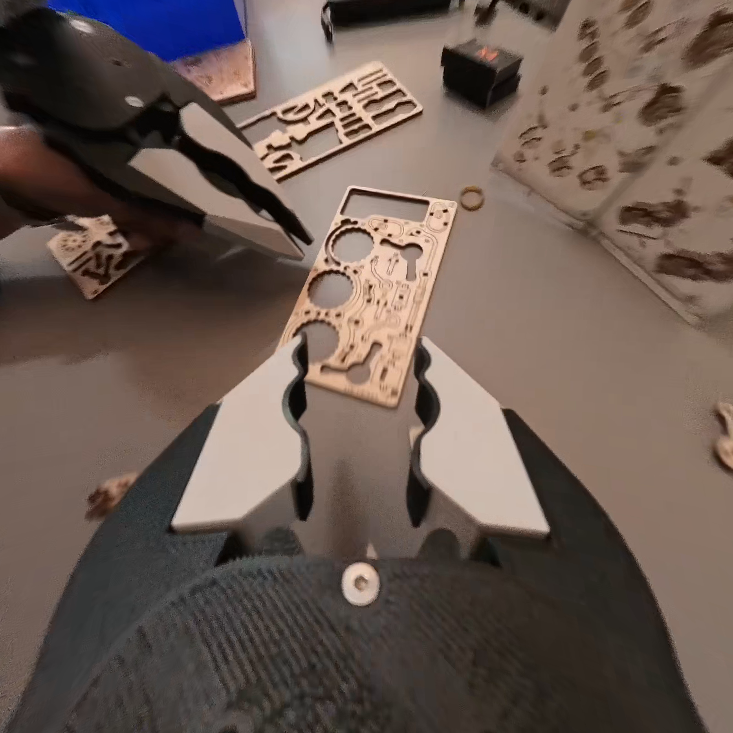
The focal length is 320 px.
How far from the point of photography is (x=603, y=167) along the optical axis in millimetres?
196

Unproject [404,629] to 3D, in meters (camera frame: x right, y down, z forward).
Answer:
(0.005, 0.037, 0.045)

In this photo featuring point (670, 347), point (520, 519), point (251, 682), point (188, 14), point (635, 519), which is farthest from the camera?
point (188, 14)

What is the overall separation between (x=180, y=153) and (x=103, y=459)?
19.8cm

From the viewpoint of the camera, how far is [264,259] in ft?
0.818

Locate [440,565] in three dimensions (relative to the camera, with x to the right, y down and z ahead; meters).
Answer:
(0.012, 0.032, 0.052)

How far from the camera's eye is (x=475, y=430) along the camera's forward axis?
0.275ft

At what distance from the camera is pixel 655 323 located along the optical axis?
197 millimetres

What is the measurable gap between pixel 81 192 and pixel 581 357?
1.040ft

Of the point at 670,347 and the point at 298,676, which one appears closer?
the point at 298,676

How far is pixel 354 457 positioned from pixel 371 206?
0.195 meters

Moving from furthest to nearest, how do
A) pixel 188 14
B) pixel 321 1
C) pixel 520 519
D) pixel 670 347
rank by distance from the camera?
pixel 321 1, pixel 188 14, pixel 670 347, pixel 520 519

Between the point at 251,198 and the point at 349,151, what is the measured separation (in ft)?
0.409

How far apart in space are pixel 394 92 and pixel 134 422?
35.8cm

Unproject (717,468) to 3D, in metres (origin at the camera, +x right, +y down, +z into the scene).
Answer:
(0.182, 0.053, 0.167)

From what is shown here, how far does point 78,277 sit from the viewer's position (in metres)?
0.260

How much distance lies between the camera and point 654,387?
0.184 meters

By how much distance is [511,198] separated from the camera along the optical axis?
24.2cm

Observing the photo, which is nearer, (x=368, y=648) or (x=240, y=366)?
(x=368, y=648)

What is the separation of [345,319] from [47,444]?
224 mm

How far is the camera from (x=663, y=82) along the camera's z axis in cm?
16.2

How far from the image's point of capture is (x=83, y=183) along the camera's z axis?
0.183 m

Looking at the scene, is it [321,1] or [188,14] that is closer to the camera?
[188,14]
